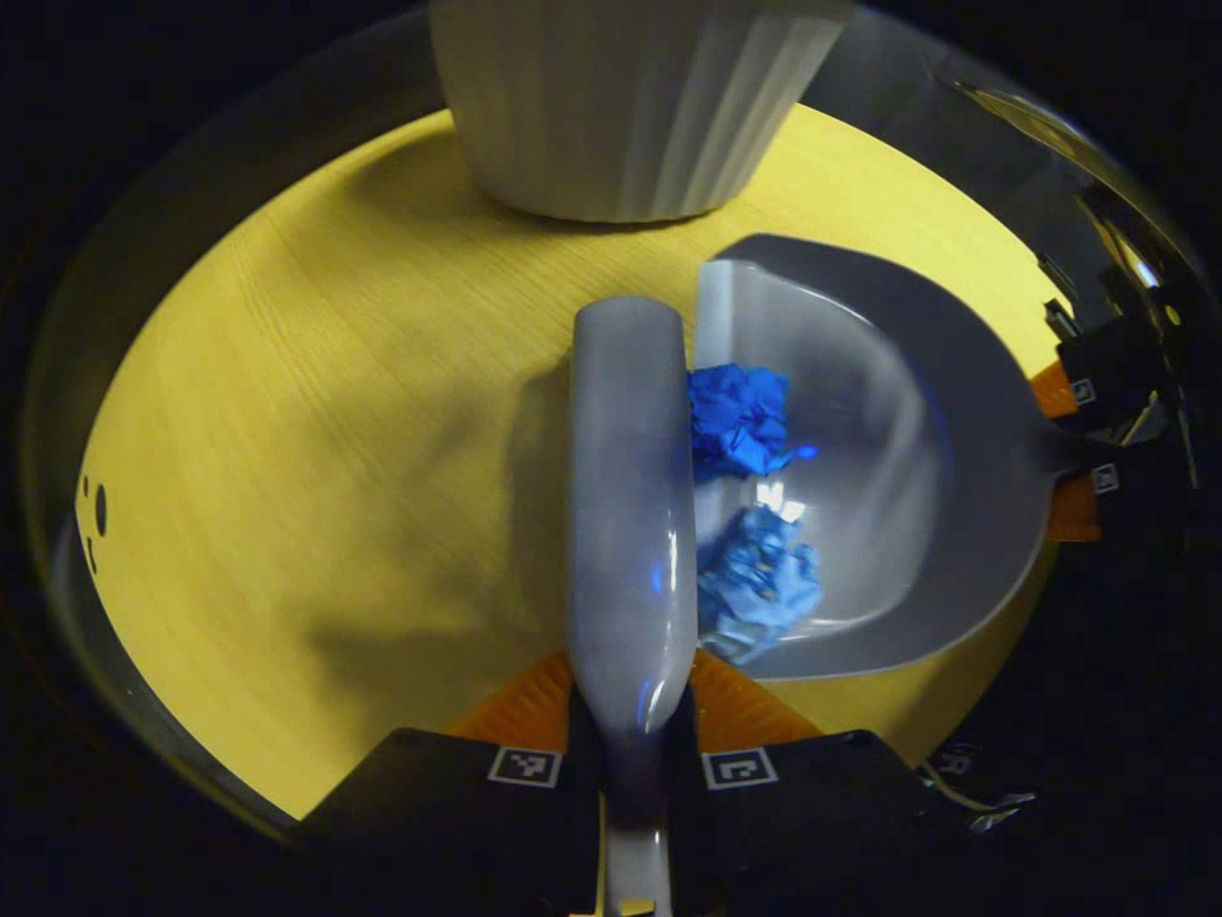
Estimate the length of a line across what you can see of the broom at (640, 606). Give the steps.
Actual size ≈ 3.3 cm
Edges: (569, 608), (693, 605)
Apparent size = √((693 − 569)² + (608 − 605)²) = 124 px
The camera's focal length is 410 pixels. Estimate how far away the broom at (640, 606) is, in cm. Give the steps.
Distance = focal length × actual size / apparent size = 410 × 3.3 / 124 = 10.9 cm
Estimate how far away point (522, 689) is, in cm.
9.8
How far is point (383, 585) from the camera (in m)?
0.139
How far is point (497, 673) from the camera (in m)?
0.138
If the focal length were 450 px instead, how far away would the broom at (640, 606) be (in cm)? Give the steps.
Distance = focal length × actual size / apparent size = 450 × 3.3 / 124 = 12.0 cm
